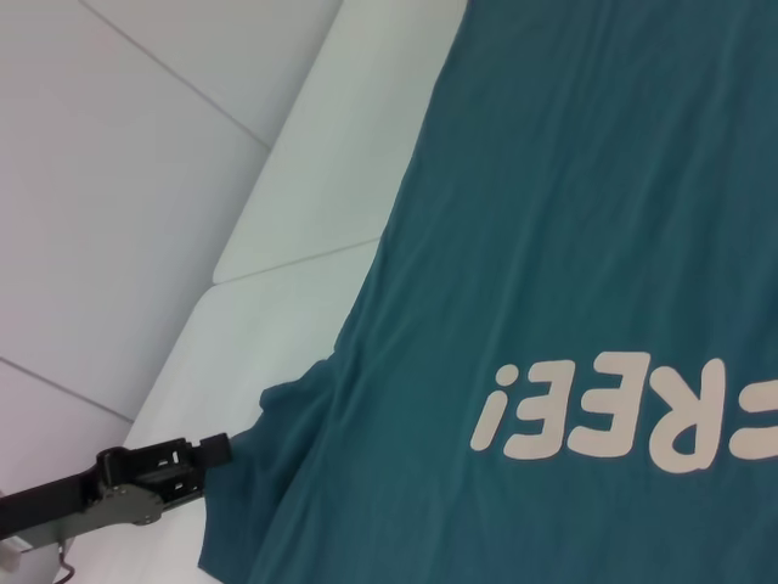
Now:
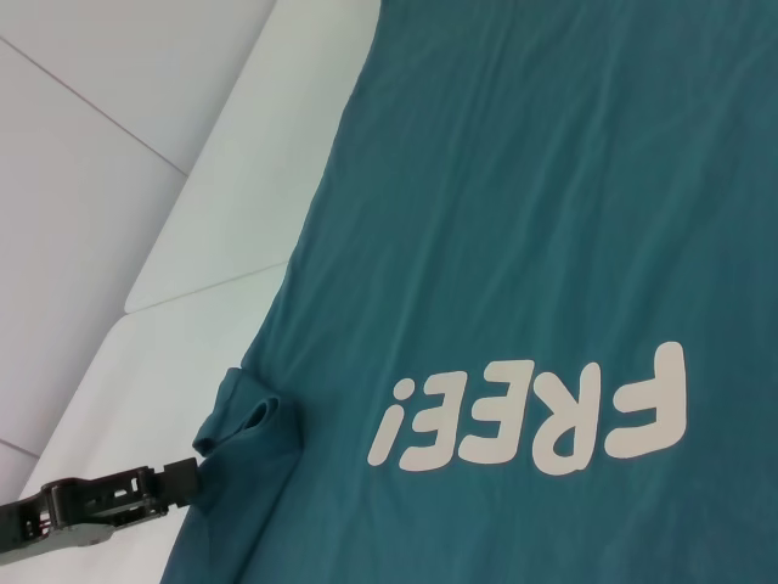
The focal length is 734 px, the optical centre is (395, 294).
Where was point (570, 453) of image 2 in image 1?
[691, 451]
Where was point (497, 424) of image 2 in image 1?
[610, 416]
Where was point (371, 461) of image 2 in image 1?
[474, 446]
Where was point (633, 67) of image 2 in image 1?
[756, 48]
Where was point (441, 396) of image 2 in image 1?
[548, 384]
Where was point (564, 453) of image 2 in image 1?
[685, 451]
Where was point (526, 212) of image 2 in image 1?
[638, 198]
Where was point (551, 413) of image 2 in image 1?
[669, 408]
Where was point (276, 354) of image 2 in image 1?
[370, 334]
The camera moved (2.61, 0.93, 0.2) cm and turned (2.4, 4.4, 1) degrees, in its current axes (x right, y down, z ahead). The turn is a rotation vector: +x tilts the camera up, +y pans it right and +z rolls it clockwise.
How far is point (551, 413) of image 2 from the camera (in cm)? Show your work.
In image 1: (669, 408)
Lens distortion: small
Corrected for the turn = (669, 408) rotated by (-2.4, -4.4, -1) degrees = (610, 432)
Disparity in x = 610 − 551 = 59 px
Pixels from centre = 610 − 395 = 215 px
Depth = (focal length × move right − pixels from centre × move ahead) ÷ disparity = (734 × 2.61 − 215 × 0.2) ÷ 59 = (1915.74 − 43) ÷ 59 = 1872.74 ÷ 59 = 31.7 cm
